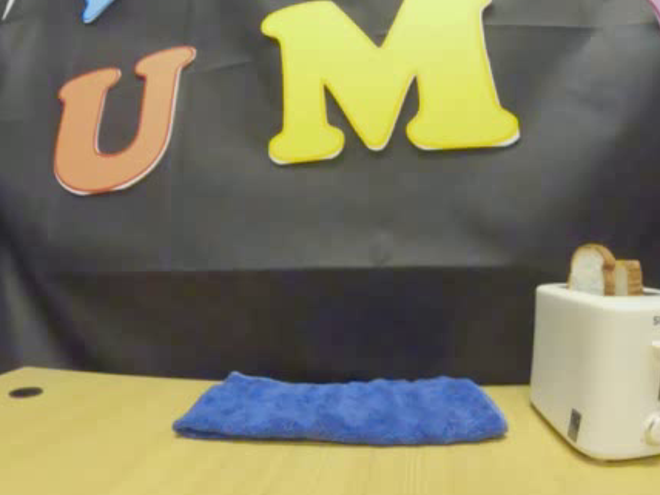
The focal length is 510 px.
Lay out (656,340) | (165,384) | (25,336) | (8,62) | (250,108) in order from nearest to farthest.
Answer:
(656,340)
(165,384)
(250,108)
(25,336)
(8,62)

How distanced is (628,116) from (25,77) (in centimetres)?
120.8

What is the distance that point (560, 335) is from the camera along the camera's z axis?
18.48 inches

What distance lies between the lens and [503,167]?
0.622 meters

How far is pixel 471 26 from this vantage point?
647 mm

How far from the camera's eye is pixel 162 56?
0.840m

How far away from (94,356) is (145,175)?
0.384 metres

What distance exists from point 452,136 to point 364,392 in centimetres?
40.4

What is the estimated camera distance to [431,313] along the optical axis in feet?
2.106

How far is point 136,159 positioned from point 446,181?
524 millimetres

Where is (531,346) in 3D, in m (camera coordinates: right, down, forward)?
(0.271, 0.140, 0.605)

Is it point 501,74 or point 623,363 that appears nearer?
point 623,363

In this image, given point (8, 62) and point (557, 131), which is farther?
point (8, 62)

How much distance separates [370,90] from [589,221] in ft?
1.216

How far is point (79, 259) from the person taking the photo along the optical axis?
2.669 feet

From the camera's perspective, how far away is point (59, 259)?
82.9 centimetres

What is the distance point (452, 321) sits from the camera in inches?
24.96

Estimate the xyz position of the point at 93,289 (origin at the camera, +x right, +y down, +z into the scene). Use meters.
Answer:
(-0.421, 0.073, 0.803)

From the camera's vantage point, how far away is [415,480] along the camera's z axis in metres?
0.364

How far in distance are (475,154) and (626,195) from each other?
0.696 feet

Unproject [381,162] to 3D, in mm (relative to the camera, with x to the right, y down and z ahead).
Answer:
(73, -137, 684)

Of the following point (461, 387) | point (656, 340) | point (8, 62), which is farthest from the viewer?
point (8, 62)

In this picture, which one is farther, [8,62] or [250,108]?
[8,62]
